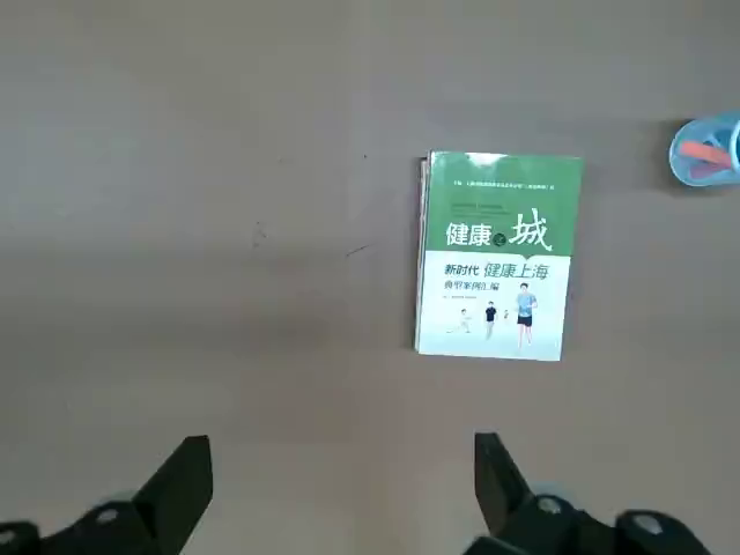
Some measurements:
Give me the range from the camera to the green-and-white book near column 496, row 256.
Maybe 52.4 centimetres.
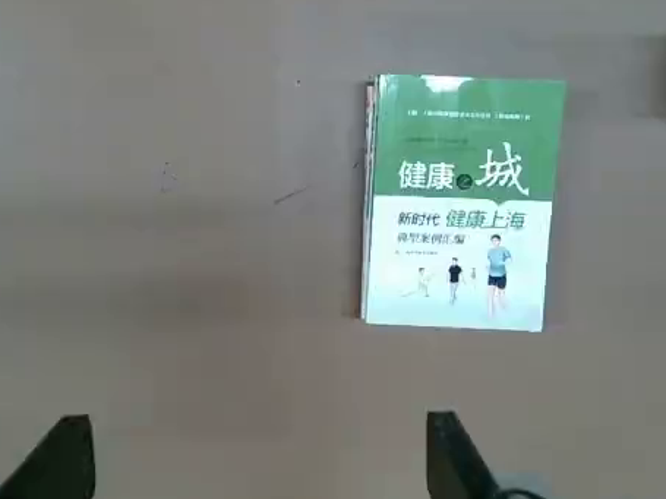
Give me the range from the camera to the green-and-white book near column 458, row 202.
Maybe 54.7 centimetres.
